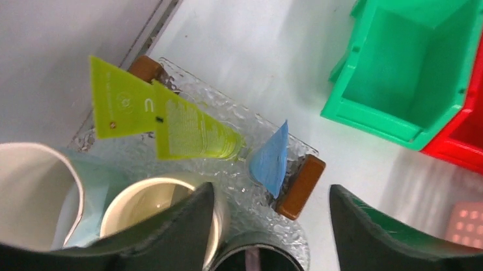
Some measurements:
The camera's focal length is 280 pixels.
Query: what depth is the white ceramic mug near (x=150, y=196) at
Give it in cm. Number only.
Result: 28.5
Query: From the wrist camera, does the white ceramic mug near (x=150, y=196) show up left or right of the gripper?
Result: left
